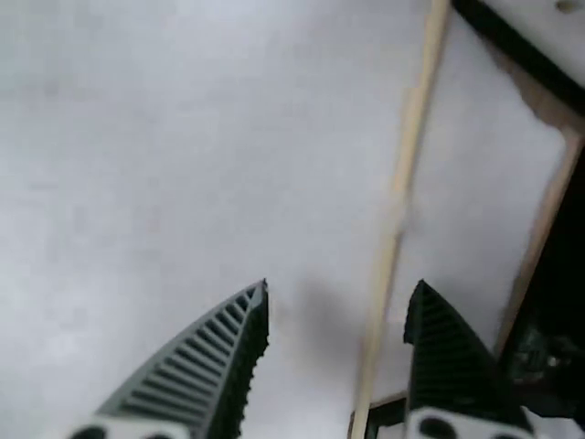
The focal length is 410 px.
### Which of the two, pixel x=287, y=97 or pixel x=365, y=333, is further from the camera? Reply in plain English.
That would be pixel x=365, y=333.

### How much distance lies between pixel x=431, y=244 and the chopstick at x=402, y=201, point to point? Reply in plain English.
They're about 2.0 centimeters apart.

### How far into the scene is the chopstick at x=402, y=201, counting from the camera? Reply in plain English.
14.0 centimeters.

